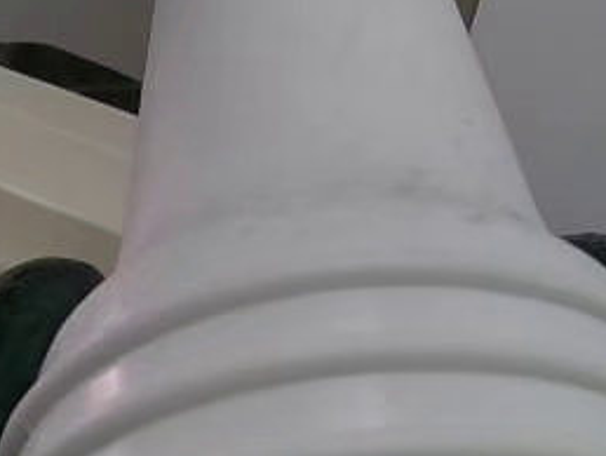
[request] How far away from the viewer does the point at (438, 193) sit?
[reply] 63 millimeters
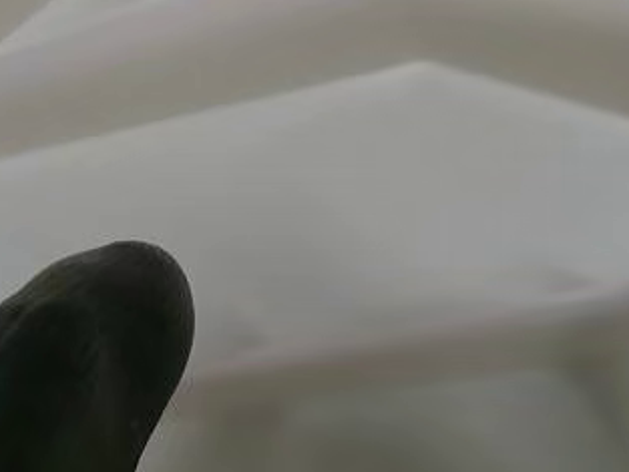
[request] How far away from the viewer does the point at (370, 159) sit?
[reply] 138 millimeters
